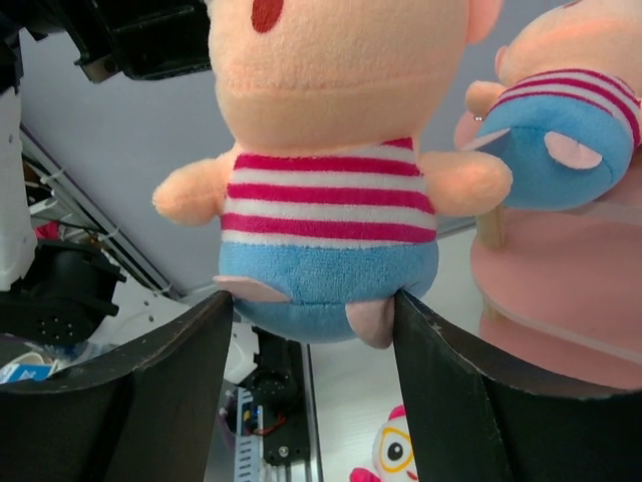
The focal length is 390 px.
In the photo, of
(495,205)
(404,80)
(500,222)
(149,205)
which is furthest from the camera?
(149,205)

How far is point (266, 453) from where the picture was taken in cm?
57.4

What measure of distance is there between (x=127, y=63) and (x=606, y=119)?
0.25m

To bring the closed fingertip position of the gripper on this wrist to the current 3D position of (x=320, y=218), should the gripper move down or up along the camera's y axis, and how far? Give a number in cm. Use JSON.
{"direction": "up", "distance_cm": 2.9}

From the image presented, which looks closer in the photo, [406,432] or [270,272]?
[270,272]

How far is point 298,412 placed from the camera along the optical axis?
0.60 meters

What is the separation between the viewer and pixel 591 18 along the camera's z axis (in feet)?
0.76

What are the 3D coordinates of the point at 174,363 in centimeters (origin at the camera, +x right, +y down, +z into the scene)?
(-3.3, 2.7, 8.8)

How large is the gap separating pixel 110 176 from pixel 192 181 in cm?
61.1

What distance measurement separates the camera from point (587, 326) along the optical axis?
360 mm

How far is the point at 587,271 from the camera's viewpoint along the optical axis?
39.6 cm

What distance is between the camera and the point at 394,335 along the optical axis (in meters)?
0.14

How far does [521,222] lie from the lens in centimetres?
46.5

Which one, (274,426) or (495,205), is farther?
(274,426)

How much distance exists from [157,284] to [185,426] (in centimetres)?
80.5

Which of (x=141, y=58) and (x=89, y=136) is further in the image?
(x=89, y=136)

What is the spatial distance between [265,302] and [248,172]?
0.04 meters

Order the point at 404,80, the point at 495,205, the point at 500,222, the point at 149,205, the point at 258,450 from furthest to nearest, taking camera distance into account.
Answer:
1. the point at 149,205
2. the point at 258,450
3. the point at 500,222
4. the point at 495,205
5. the point at 404,80

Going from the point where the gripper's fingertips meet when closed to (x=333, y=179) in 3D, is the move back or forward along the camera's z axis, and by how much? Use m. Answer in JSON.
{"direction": "back", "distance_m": 0.021}

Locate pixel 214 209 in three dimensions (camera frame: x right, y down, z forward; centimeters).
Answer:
(-4.0, -1.3, 14.8)

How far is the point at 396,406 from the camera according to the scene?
563 millimetres

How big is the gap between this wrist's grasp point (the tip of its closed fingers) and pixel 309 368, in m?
0.54

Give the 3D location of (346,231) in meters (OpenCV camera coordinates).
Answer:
(0.008, -0.004, 0.128)

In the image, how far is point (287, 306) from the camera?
13.2cm

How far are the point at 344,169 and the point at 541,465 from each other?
0.10 meters

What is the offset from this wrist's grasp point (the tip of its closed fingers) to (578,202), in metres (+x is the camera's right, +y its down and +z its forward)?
(0.157, -0.045, 0.083)

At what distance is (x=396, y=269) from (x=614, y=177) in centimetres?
16.9
